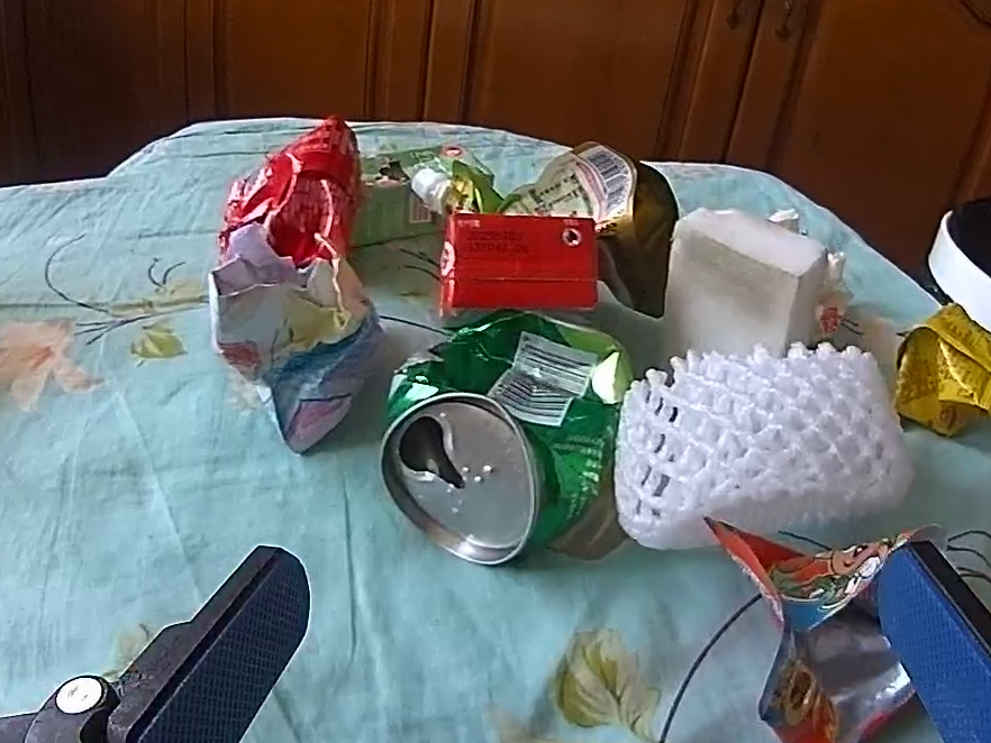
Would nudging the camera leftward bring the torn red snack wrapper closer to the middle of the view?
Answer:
no
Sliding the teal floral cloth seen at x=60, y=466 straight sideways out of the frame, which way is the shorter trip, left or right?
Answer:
left
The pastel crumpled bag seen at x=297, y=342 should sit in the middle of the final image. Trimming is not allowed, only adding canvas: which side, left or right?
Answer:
left
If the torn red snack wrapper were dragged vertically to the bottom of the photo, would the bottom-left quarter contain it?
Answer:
no
